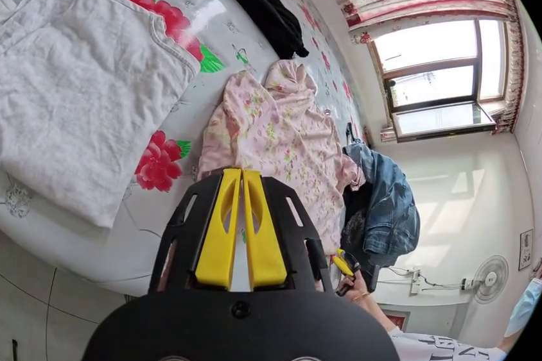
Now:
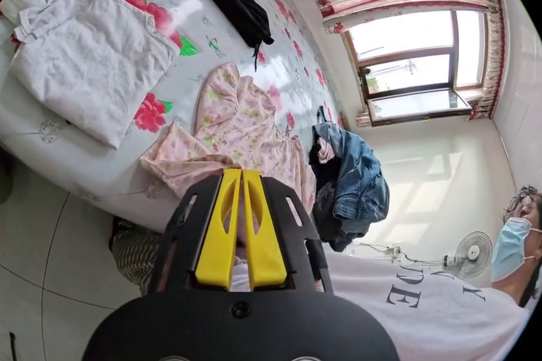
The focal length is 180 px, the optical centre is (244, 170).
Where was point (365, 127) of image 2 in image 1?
[390, 143]
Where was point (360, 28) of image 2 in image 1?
[386, 38]
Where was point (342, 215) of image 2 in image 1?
[373, 250]
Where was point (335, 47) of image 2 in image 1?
[361, 58]
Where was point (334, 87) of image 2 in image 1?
[359, 100]
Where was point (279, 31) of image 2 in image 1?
[308, 41]
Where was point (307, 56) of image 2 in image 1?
[334, 68]
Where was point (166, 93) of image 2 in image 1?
[182, 128]
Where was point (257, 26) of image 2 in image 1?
[290, 35]
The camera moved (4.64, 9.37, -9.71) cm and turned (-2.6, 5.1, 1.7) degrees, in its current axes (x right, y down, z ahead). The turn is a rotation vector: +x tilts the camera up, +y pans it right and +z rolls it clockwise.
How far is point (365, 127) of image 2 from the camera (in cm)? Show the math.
Same point in image 1: (390, 143)
Lens distortion: too large to triangulate
Depth ≈ 239.3 cm
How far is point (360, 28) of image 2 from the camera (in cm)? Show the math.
Same point in image 1: (386, 38)
Lens distortion: too large to triangulate
Depth ≈ 150.9 cm
